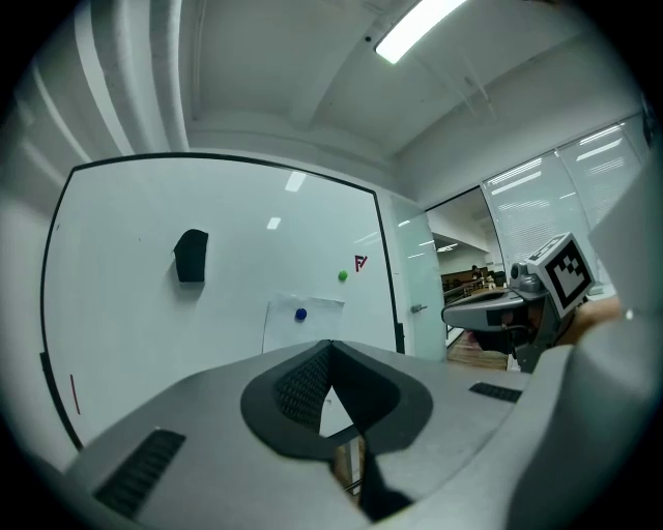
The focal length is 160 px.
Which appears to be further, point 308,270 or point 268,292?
point 308,270

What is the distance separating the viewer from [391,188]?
2254 millimetres

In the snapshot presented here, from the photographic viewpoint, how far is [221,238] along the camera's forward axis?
0.33 meters

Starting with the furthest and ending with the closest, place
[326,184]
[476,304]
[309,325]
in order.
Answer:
[326,184]
[309,325]
[476,304]

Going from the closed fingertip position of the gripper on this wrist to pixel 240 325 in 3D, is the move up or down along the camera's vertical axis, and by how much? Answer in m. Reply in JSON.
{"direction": "down", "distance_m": 0.086}

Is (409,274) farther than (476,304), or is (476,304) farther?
(409,274)

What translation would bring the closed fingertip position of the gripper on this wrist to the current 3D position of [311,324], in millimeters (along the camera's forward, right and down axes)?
(292, -63, 107)

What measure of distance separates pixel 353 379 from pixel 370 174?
8.192ft

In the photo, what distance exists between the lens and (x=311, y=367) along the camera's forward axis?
81 millimetres

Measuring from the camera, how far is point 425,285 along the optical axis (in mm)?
2011

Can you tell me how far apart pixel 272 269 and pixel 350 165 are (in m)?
2.08

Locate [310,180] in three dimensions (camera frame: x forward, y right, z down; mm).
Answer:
(489, -73, -286)

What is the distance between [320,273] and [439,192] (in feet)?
8.58

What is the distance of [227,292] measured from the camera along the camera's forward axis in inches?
12.36

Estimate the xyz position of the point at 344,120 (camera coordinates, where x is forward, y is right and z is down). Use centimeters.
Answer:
(178.8, 18.3, -210.4)

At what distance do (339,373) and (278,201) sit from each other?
44.4cm

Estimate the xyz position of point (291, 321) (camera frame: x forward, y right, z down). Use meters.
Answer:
(0.378, -0.102, 0.144)

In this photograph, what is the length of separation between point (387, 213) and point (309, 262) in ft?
5.91

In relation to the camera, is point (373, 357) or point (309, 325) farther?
point (309, 325)

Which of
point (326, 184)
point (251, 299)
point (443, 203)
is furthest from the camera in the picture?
point (443, 203)

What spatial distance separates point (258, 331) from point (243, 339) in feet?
0.12

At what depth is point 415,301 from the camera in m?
1.83

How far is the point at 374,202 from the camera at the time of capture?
0.65 meters

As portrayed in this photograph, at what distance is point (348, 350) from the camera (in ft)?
0.30

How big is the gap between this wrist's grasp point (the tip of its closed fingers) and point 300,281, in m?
0.32

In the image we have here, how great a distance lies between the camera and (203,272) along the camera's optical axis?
0.888ft

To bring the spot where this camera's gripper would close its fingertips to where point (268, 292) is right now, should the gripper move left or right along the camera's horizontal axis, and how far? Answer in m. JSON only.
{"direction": "left", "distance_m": 0.162}
